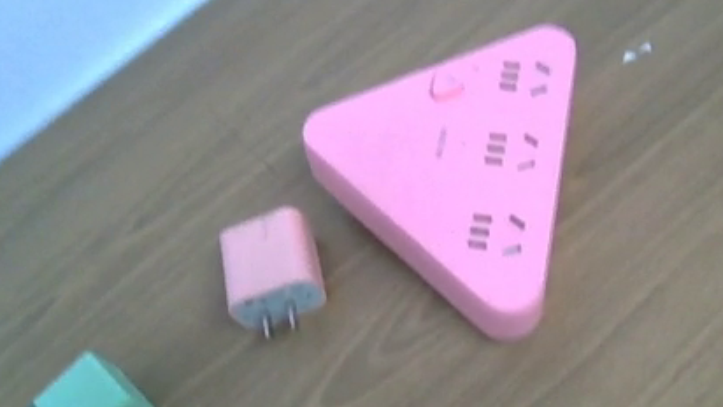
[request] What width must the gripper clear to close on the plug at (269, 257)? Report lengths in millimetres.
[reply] Somewhere near 42 mm.
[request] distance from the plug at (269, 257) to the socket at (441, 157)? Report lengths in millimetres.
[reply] The distance is about 89 mm.
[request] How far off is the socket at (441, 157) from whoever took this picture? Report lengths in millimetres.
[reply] 297 mm or so.
